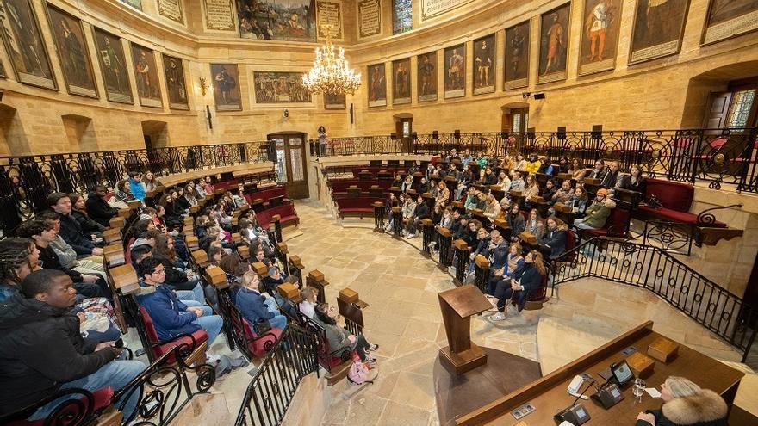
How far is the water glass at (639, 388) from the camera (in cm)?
284.2
